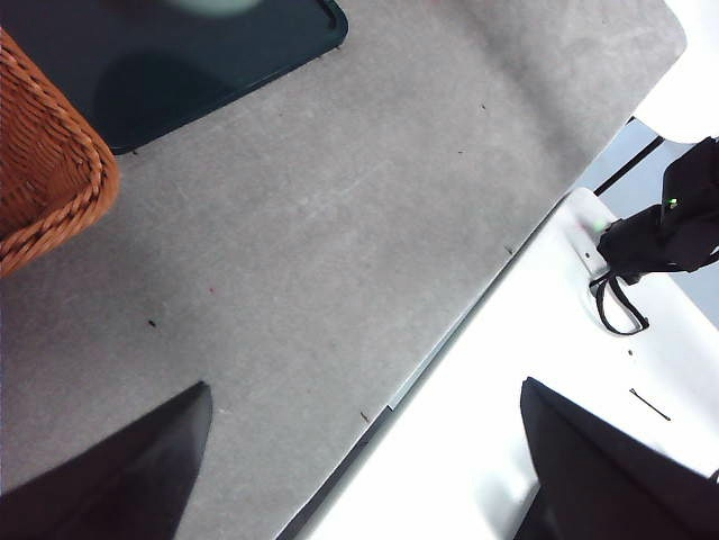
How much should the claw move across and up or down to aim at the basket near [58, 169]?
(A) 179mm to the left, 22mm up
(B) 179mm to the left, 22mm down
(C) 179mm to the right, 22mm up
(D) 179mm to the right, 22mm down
A

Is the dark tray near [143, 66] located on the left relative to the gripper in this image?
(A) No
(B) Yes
B

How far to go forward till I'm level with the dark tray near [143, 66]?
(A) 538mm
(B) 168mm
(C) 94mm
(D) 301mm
D

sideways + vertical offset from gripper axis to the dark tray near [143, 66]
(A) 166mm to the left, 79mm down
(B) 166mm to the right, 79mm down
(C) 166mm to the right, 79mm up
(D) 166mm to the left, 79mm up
D

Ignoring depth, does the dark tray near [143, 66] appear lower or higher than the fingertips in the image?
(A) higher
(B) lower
A

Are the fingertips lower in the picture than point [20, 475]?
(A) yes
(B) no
B

